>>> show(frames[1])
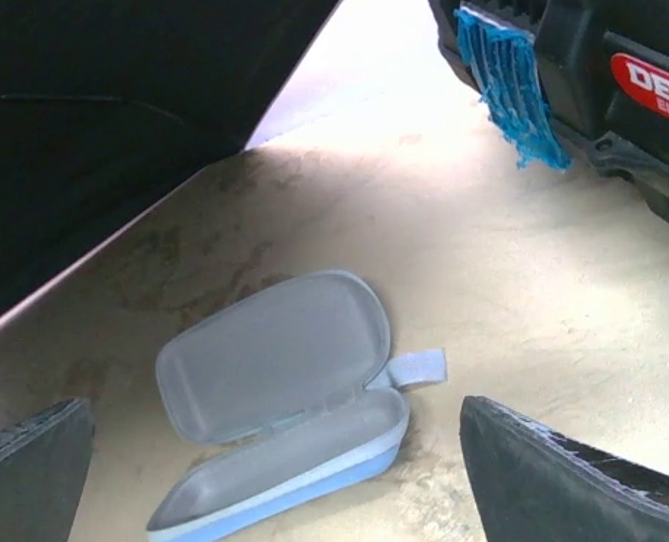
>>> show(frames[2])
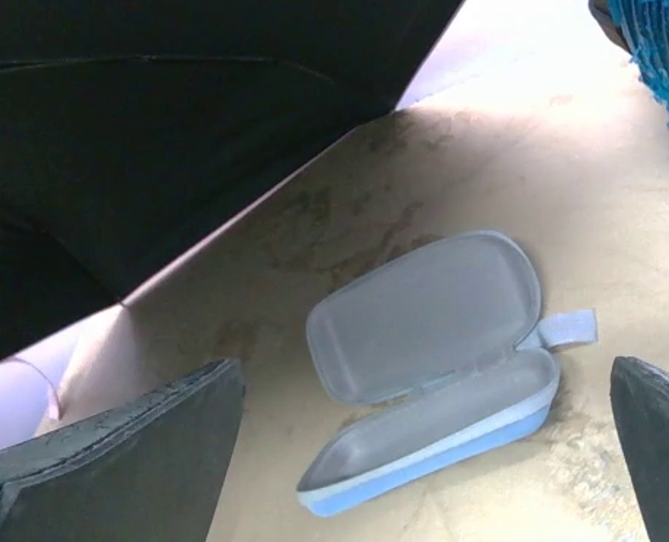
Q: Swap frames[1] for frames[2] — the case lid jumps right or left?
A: right
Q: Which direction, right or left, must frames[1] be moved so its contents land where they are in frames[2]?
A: right
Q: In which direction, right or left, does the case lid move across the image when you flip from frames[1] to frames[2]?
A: right
